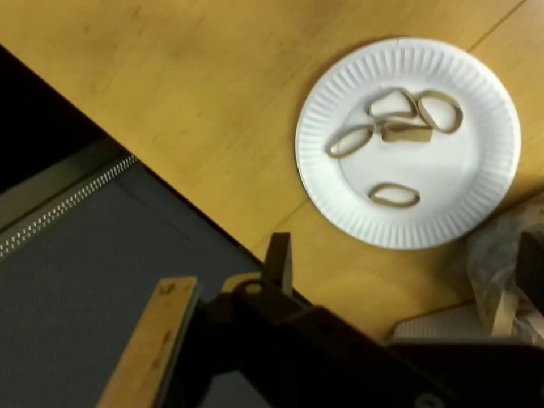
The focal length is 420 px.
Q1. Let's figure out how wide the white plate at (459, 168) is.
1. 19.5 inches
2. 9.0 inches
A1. 2.

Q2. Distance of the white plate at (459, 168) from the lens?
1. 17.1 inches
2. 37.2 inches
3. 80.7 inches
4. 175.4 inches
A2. 1.

